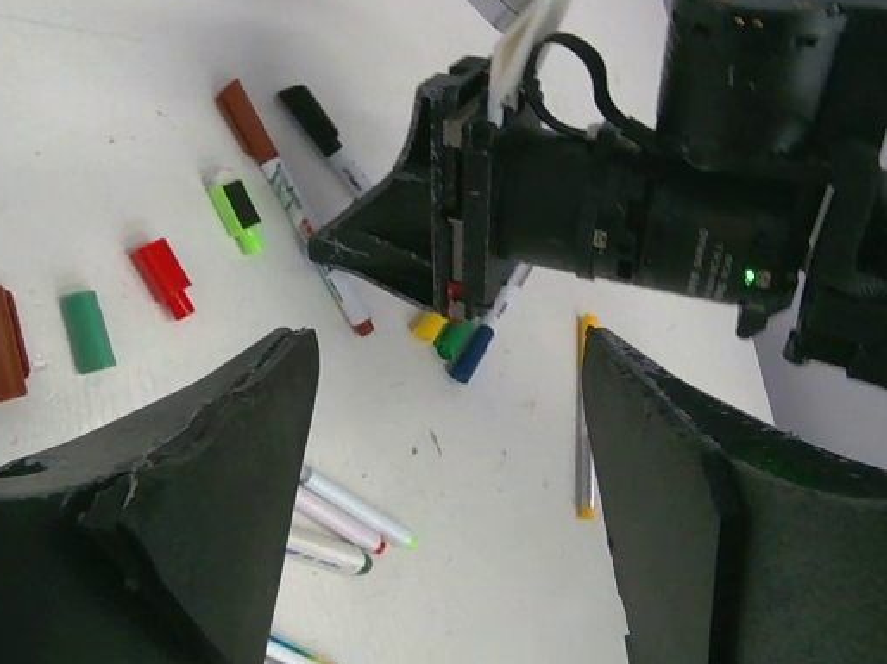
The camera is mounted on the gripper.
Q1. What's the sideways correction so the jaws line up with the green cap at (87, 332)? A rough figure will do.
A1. left by 14 cm

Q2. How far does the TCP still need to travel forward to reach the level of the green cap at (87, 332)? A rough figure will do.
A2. 6 cm

